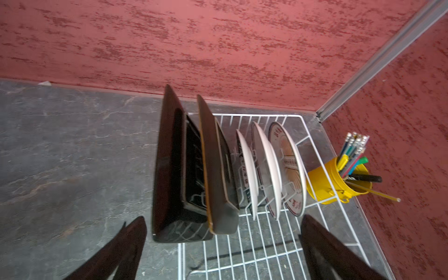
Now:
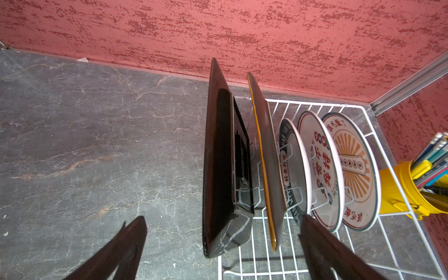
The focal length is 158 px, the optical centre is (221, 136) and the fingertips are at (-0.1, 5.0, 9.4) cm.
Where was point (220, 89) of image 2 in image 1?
[176, 109]
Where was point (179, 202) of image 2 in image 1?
[147, 213]
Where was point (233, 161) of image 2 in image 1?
[184, 167]
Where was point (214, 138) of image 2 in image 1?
[169, 151]
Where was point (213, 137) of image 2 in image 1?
[168, 150]
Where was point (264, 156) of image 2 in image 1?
[207, 161]
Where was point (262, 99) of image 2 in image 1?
[210, 116]
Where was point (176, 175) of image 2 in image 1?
[144, 189]
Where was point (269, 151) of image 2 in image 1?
[213, 156]
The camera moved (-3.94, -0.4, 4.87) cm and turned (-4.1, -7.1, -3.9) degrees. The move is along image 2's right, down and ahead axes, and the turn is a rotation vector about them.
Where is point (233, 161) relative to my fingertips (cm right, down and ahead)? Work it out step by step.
Same point in image 1: (184, 167)
Lens distortion: small
Without the rotation = (184, 167) rotated by (4.1, 7.1, 3.9) degrees = (203, 153)
Disparity in x = 203 - 233 = -30 px
Pixels from centre = 203 - 221 = -18 px
Depth = (focal length * move right - pixels from centre * move ahead) / disparity = (158 * (-3.94) - (-18) * 4.87) / (-30) = (-622.52 - (-87.66)) / (-30) = -534.86 / (-30) = 17.8 cm
Right of the camera ≈ 1.4 cm
Down from the camera ≈ 2.6 cm
Offset = (right, down, depth) - fingertips = (1.4, 2.6, 17.8) - (-0.1, 5.0, 9.4) = (1.5, -2.4, 8.4) cm
Would the fingertips close on that exact spot? no
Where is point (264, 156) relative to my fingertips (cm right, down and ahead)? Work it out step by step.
Same point in image 1: (207, 161)
Lens distortion: small
Without the rotation = (207, 161) rotated by (4.1, 7.1, 3.9) degrees = (225, 149)
Disparity in x = 225 - 264 = -39 px
Pixels from centre = 225 - 221 = 4 px
Depth = (focal length * move right - pixels from centre * move ahead) / disparity = (158 * (-3.94) - 4 * 4.87) / (-39) = (-622.52 - 19.48) / (-39) = -642 / (-39) = 16.5 cm
Right of the camera = (x - centre x) * depth / focal length = (264 - 221) * 16.5 / 158 = 4.5 cm
Down from the camera = (y - centre y) * depth / focal length = (156 - 136) * 16.5 / 158 = 2.1 cm
Offset = (right, down, depth) - fingertips = (4.5, 2.1, 16.5) - (-0.1, 5.0, 9.4) = (4.6, -2.9, 7.1) cm
Would the fingertips close on that exact spot? no
